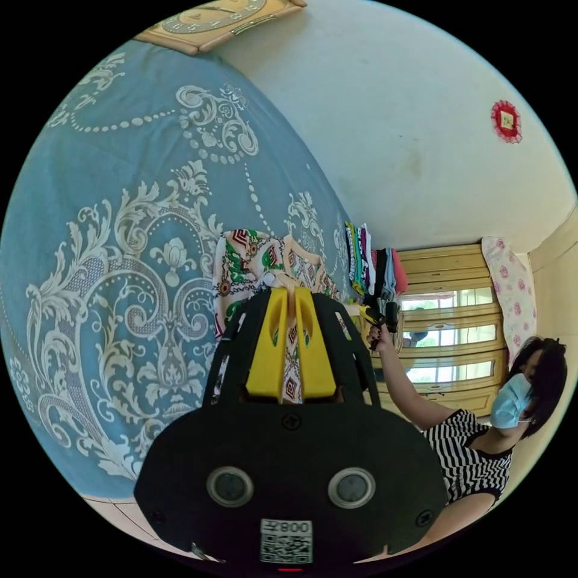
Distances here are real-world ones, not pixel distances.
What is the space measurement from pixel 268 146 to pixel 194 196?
1.221 ft

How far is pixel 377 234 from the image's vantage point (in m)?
1.62

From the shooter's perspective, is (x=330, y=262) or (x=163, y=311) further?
(x=330, y=262)

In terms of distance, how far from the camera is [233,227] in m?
0.33

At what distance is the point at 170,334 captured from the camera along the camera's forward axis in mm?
208

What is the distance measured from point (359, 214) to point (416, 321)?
1453mm

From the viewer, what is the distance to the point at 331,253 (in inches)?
33.49

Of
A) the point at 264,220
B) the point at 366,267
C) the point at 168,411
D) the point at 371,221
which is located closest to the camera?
the point at 168,411

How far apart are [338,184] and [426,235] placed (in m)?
1.32

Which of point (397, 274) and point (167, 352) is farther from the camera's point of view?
point (397, 274)

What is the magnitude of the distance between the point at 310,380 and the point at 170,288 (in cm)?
24.4

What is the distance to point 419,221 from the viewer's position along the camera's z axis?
4.116ft

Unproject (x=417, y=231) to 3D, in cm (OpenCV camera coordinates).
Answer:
(135.8, -66.6, 143.1)

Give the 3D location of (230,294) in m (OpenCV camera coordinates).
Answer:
(-0.110, 0.001, 0.300)

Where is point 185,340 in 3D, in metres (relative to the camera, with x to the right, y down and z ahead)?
(-0.164, 0.073, 0.229)

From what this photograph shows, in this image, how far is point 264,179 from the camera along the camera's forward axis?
16.31 inches

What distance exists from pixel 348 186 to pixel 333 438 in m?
1.29

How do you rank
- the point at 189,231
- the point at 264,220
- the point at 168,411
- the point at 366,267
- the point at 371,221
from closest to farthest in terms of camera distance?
1. the point at 168,411
2. the point at 189,231
3. the point at 264,220
4. the point at 366,267
5. the point at 371,221

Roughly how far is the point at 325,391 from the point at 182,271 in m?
0.26

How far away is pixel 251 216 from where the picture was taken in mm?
375

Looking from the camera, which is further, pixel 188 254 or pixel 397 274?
pixel 397 274

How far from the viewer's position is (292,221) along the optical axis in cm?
53.5

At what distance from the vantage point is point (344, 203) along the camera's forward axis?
1.18m
